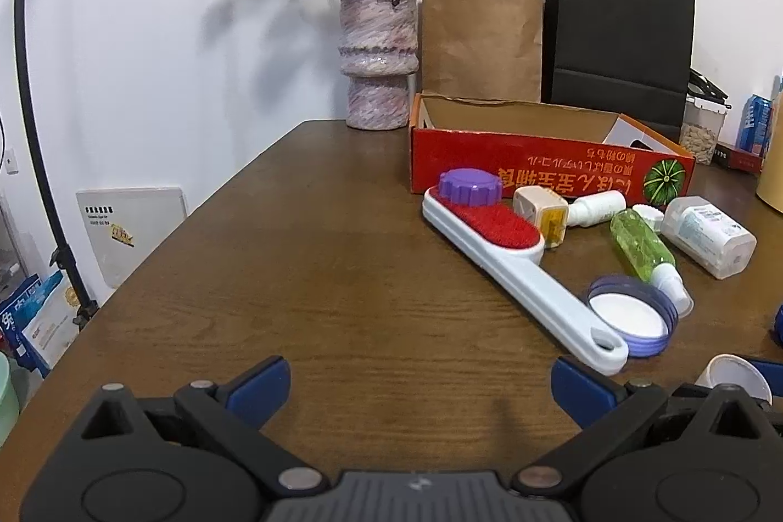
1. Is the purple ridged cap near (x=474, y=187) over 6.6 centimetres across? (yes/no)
no
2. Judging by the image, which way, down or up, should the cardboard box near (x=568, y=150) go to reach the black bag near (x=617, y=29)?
up
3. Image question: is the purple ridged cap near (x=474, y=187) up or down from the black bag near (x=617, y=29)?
down
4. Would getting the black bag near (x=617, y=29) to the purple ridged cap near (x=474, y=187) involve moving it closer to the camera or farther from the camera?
closer
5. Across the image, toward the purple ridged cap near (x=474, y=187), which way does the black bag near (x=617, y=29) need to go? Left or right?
left
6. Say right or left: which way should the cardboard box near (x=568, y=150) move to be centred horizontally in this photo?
left
